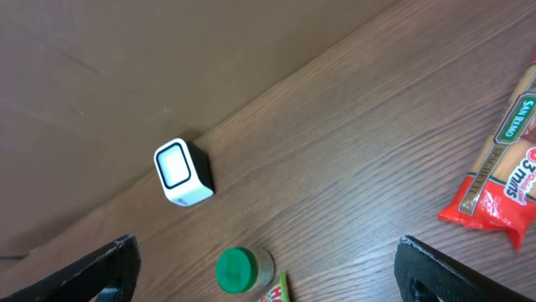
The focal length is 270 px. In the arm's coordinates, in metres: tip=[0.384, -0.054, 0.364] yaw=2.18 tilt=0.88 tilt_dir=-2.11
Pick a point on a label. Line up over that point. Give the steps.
Label: at (522, 179)
Spot straight below the gripper: (376, 249)
Error right in the picture ≈ 0.176 m
Error up in the picture ≈ 0.078 m
Picture right, in the arm's axes = (cos(yaw), sin(yaw)) = (cos(2.18), sin(2.18)) = (-0.572, 0.820)
Picture up, in the arm's axes = (-sin(yaw), cos(yaw)) = (-0.820, -0.572)
Move = error right · picture right + error up · picture up = 0.176 · (-0.572, 0.820) + 0.078 · (-0.820, -0.572) = (-0.165, 0.100) m
Goal = tip + move = (0.384, -0.054) + (-0.165, 0.100) = (0.219, 0.046) m
Distance to move = √((-0.165)² + 0.100²) = 0.193 m
Already lined up (within 0.02 m)? 0.193 ≥ 0.02, so no
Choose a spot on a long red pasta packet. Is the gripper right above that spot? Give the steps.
Long red pasta packet: at (492, 205)
Spot straight below the gripper: (376, 249)
Error right in the picture ≈ 0.141 m
Error up in the picture ≈ 0.049 m
Picture right, in the arm's axes = (cos(yaw), sin(yaw)) = (cos(2.18), sin(2.18)) = (-0.572, 0.820)
Picture up, in the arm's axes = (-sin(yaw), cos(yaw)) = (-0.820, -0.572)
Move = error right · picture right + error up · picture up = 0.141 · (-0.572, 0.820) + 0.049 · (-0.820, -0.572) = (-0.121, 0.088) m
Goal = tip + move = (0.384, -0.054) + (-0.121, 0.088) = (0.263, 0.034) m
Distance to move = √((-0.121)² + 0.088²) = 0.150 m
Lined up (within 0.02 m)? 0.150 ≥ 0.02, so no
